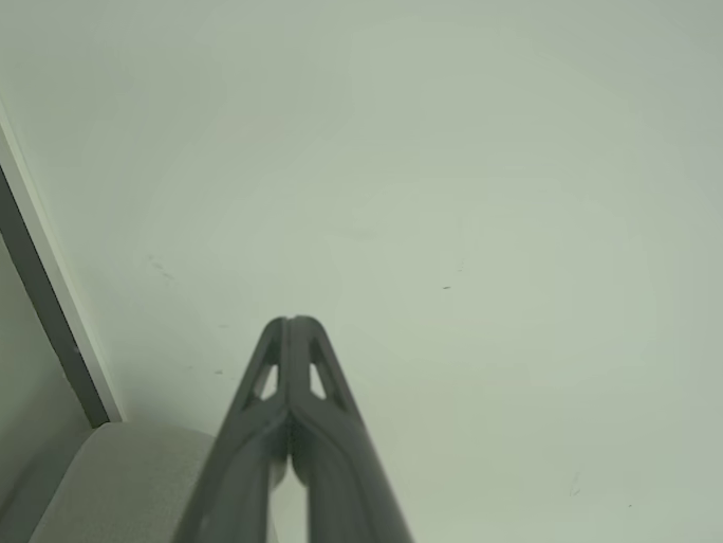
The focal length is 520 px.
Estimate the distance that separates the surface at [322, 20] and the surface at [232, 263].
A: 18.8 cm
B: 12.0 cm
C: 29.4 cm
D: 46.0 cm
C

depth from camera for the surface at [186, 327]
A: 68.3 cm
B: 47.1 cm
A

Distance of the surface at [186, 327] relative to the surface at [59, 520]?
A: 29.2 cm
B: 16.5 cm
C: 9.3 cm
A

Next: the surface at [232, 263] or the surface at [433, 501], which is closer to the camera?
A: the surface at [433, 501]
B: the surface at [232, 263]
B

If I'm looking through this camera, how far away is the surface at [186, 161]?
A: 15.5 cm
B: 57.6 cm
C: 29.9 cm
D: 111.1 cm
B

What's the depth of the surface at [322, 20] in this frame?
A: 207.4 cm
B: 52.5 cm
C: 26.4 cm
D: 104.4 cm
B

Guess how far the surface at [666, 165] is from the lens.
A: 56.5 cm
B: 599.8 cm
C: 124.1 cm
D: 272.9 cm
A

